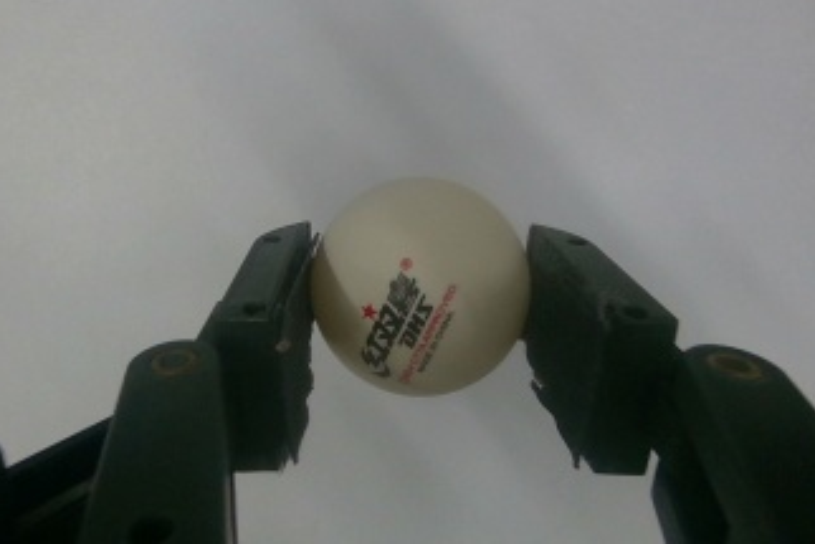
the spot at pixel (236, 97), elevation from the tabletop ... 0.00 m.
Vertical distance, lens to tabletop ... 0.22 m.
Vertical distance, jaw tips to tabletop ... 0.10 m.
